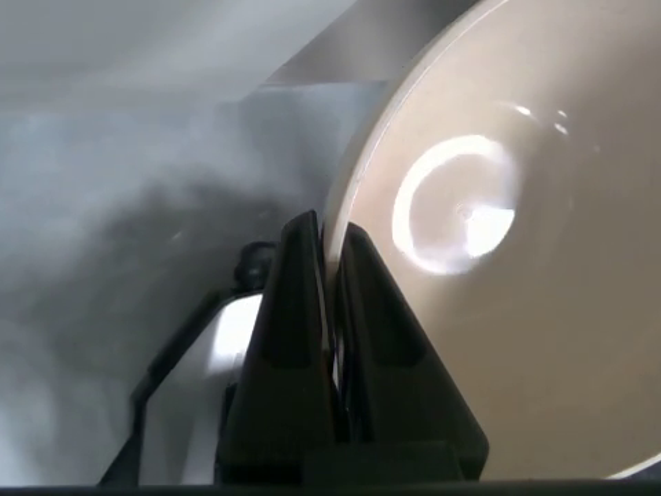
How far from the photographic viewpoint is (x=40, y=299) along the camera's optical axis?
59.3 cm

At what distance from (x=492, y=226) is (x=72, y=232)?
598mm

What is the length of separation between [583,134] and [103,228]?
61.4 cm

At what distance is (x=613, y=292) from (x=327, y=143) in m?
0.63

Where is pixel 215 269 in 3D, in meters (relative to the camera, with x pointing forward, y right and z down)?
(0.704, -0.185, 0.034)

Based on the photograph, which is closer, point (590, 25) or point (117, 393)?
point (590, 25)

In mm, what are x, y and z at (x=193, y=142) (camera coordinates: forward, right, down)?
(664, -208, -159)

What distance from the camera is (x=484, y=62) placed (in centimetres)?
14.5

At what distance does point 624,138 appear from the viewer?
6.61 inches

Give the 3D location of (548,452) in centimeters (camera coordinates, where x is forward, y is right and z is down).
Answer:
(16.4, 7.7, 7.2)

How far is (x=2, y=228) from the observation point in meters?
0.56

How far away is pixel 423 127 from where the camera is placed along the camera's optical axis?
154 mm

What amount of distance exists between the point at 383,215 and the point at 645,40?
0.310 feet

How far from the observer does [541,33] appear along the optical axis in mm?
142

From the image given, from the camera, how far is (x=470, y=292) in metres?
0.18

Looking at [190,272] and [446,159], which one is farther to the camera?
[190,272]

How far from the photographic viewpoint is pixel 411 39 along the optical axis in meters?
0.66

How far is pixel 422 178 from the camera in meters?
0.17

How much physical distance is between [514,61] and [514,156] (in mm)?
38

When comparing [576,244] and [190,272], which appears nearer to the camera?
[576,244]

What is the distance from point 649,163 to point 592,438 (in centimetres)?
10.0
